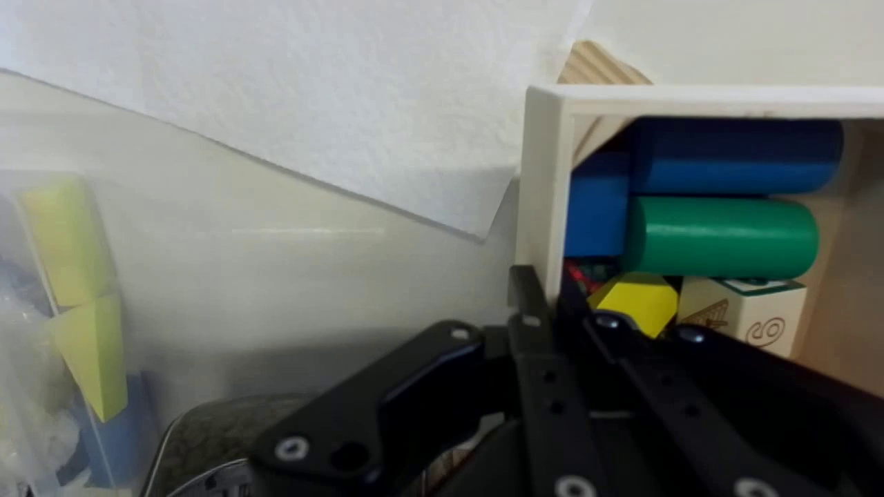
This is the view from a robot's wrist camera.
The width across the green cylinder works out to 27 millimeters.
